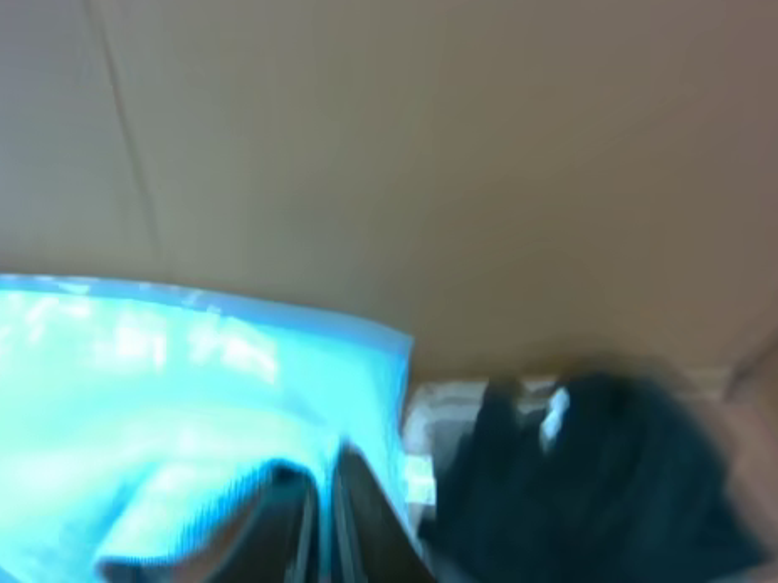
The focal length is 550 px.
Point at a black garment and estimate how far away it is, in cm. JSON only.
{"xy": [599, 513], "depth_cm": 45.6}
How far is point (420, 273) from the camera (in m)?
0.499
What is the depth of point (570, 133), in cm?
39.0
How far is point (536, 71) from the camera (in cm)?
35.2
